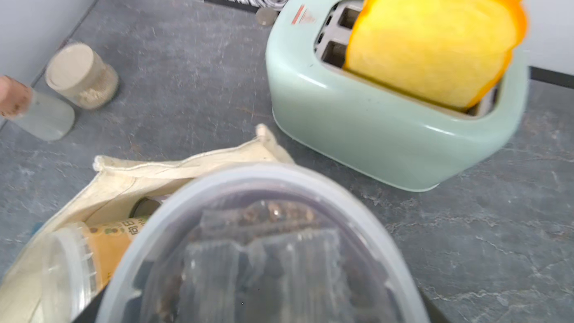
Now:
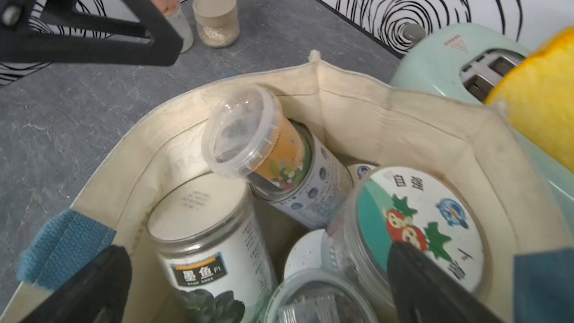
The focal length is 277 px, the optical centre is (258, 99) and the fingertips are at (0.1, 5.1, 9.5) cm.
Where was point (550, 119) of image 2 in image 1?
[397, 63]
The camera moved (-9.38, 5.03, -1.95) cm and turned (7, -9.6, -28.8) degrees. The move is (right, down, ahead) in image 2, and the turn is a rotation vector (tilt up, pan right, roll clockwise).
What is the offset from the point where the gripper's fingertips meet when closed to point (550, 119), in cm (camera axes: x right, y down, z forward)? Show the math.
Same point in image 1: (397, 63)
Lens distortion: small
With the camera's turn undone = (397, 63) rotated by (-7, 9.6, 28.8) degrees = (452, 186)
Disparity in x = 452 - 550 = -98 px
Pixels from centre = 452 - 258 = 194 px
Depth = (focal length * move right - pixels from centre * move ahead) / disparity = (277 * (-9.38) - 194 * (-1.95)) / (-98) = (-2598.26 - (-378.3)) / (-98) = -2219.96 / (-98) = 22.7 cm
Right of the camera ~ 24.0 cm
Down from the camera ~ 1.5 cm
Offset = (right, down, depth) - fingertips = (24.0, 1.5, 22.7) - (0.1, 5.1, 9.5) = (23.9, -3.6, 13.2) cm
Between the fingers? no
